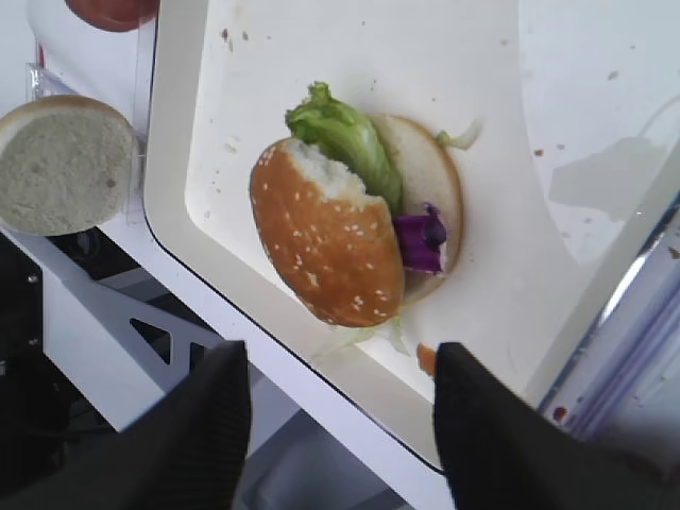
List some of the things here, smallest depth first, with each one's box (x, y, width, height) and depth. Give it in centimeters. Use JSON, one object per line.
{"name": "sesame seed burger bun", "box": [250, 116, 212, 211], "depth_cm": 18.8}
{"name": "purple cabbage piece", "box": [393, 204, 53, 69], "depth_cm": 18.9}
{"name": "white plastic tray", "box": [144, 0, 536, 465], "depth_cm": 19.2}
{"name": "clear plastic container", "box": [543, 197, 137, 244], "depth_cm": 19.6}
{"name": "green lettuce leaf", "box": [286, 82, 116, 134], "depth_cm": 21.0}
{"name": "bottom bread bun", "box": [371, 114, 92, 190], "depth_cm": 21.1}
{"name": "bottom bread bun", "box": [0, 96, 139, 140], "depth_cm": 31.4}
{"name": "clear plastic container", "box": [28, 0, 128, 224], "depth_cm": 37.1}

